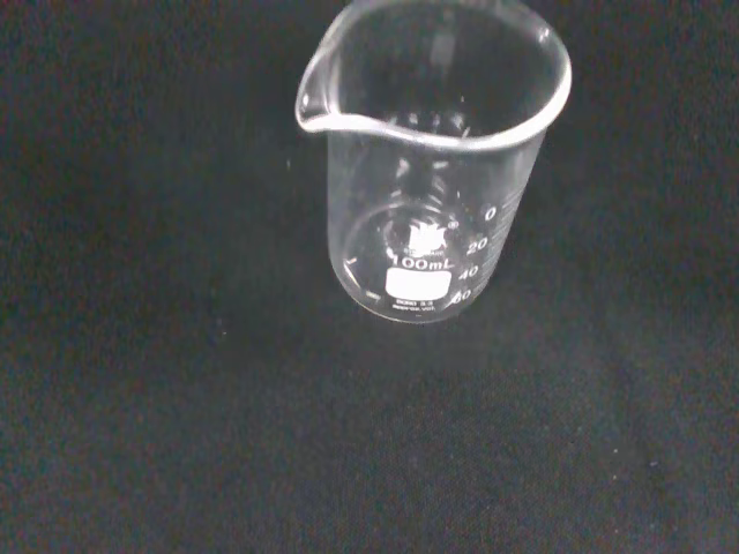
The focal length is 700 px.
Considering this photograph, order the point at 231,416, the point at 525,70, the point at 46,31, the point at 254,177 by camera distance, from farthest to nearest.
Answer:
1. the point at 46,31
2. the point at 254,177
3. the point at 231,416
4. the point at 525,70

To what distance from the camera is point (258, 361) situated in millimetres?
192

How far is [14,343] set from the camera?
0.630 ft

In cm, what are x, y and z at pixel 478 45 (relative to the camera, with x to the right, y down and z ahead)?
(2.5, -5.5, 16.8)

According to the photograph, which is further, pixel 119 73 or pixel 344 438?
pixel 119 73

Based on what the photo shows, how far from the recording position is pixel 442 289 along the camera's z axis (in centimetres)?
18.6

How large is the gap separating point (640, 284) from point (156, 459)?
0.474 ft

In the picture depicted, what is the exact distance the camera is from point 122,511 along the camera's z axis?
16.9 cm

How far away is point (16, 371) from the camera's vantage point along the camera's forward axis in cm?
18.8

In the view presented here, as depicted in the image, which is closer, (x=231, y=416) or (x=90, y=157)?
(x=231, y=416)

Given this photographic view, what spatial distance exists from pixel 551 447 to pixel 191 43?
0.188 m

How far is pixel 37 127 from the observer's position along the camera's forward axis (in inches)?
9.22

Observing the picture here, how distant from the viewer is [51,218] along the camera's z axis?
21.5cm

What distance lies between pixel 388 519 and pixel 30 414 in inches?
3.72

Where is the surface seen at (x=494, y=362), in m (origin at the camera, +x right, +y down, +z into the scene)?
(0.034, 0.023, 0.195)

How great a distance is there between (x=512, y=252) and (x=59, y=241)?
13.5 centimetres

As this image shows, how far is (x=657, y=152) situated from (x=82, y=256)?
0.187 metres

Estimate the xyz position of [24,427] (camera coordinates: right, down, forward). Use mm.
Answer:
(-88, 38, 180)

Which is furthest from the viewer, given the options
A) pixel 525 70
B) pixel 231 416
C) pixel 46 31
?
pixel 46 31

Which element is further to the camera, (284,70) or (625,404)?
(284,70)

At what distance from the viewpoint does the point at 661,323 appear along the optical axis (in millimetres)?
204

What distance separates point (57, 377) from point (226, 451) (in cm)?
5.0

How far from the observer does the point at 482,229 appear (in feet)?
0.553
